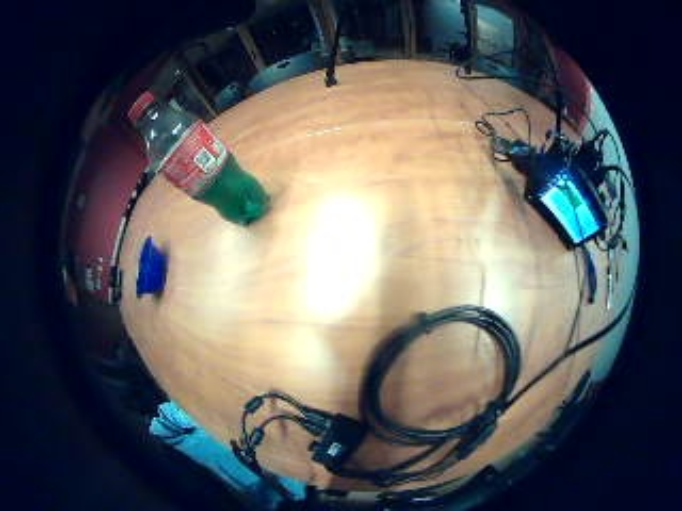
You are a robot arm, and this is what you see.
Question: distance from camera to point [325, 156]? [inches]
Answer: 8.9 in.

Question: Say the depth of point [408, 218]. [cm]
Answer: 17.3 cm.

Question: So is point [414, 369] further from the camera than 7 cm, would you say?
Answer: Yes.

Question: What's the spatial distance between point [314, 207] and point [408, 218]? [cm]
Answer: 11.5 cm.

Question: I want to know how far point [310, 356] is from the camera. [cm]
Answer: 14.8 cm.

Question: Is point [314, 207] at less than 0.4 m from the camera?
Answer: Yes.

